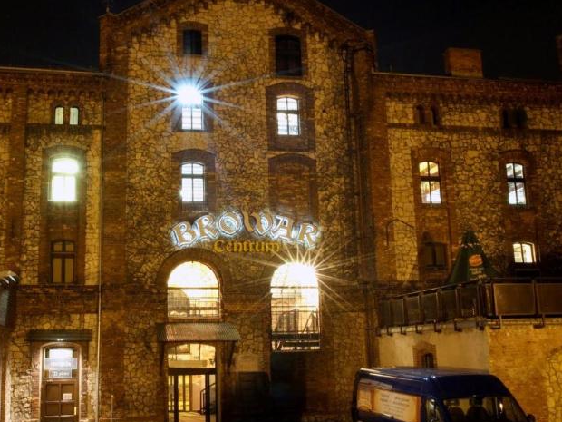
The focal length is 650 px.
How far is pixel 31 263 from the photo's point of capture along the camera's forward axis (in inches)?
855

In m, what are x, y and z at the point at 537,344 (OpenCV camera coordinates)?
(6.99, 3.65, 18.38)

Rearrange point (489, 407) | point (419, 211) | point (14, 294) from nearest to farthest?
1. point (489, 407)
2. point (14, 294)
3. point (419, 211)

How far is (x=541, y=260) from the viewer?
2570cm

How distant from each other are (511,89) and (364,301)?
10585 mm

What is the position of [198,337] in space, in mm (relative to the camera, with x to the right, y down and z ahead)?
(-2775, 4211, 21430)

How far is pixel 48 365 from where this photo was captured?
21.3 meters

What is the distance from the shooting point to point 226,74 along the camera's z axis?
24712 millimetres

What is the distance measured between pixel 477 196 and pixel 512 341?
8814 millimetres

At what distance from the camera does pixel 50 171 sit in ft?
73.9

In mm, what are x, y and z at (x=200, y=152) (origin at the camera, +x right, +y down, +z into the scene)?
(-2970, -2177, 23786)

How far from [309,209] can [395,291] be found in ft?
14.4

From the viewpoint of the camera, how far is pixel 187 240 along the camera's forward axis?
22932mm

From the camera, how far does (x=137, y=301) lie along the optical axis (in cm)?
2211

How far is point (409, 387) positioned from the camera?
15614 mm

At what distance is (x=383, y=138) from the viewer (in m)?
25.4

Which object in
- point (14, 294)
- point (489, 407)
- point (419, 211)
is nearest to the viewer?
point (489, 407)

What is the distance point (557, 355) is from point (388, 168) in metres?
9.30

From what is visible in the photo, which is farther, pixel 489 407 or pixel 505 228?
pixel 505 228

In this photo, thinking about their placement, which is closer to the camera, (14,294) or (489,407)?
(489,407)

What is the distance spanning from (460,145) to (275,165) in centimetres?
750

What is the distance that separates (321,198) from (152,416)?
9.97 metres
